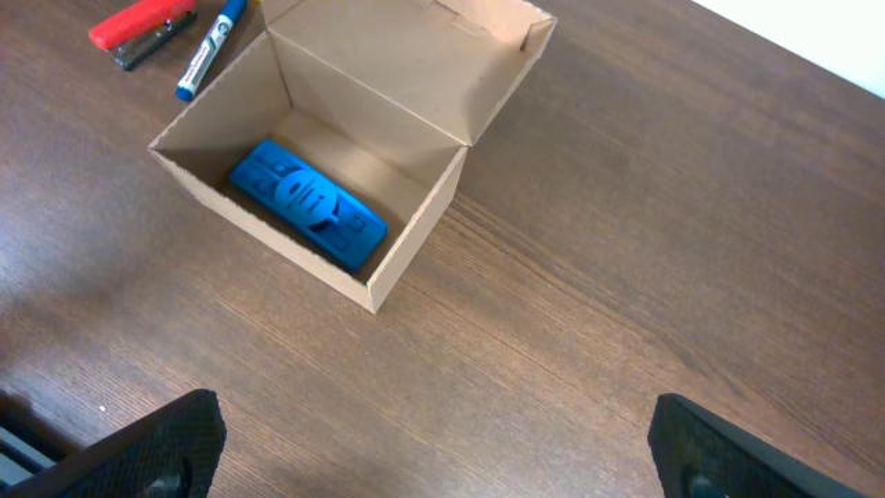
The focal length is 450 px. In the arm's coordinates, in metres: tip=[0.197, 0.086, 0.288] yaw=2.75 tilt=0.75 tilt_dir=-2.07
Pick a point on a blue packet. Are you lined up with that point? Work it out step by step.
Blue packet: at (271, 174)
Spot straight below the gripper: (402, 399)
Gap right in the image ≈ -0.124 m
Gap up in the image ≈ 0.190 m
Image right, in the arm's axes = (cos(yaw), sin(yaw)) = (cos(2.75), sin(2.75)) = (-0.924, 0.382)
Image up, in the arm's axes = (-sin(yaw), cos(yaw)) = (-0.382, -0.924)
Move = gap right × image right + gap up × image up = -0.124 × (-0.924, 0.382) + 0.190 × (-0.382, -0.924) = (0.042, -0.223) m
Goal = tip + move = (0.197, 0.086) + (0.042, -0.223) = (0.239, -0.137) m
Distance to move = √(0.042² + (-0.223)²) = 0.227 m
Lined up (within 0.02 m)? 0.227 ≥ 0.02, so no
